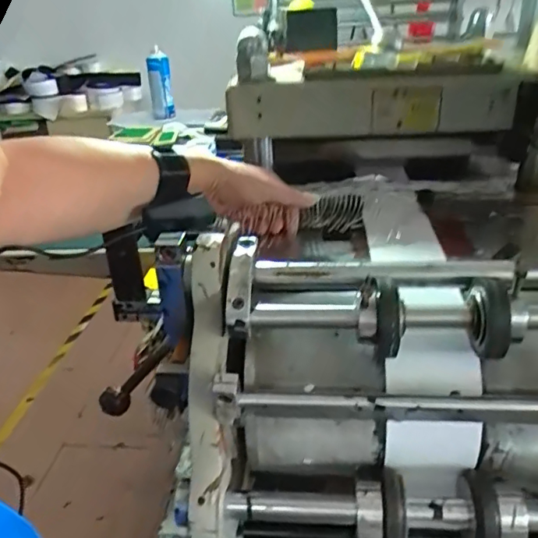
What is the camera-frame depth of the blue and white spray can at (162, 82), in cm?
160.9
